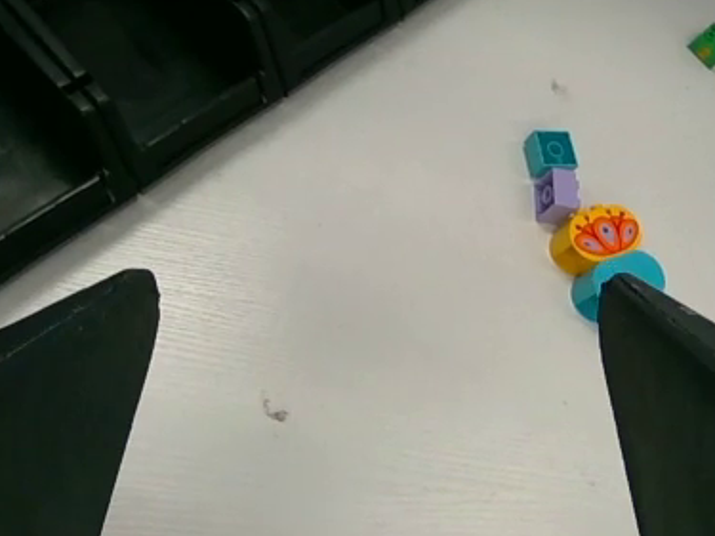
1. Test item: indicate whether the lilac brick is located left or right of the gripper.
Right.
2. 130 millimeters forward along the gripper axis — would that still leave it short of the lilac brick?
Yes.
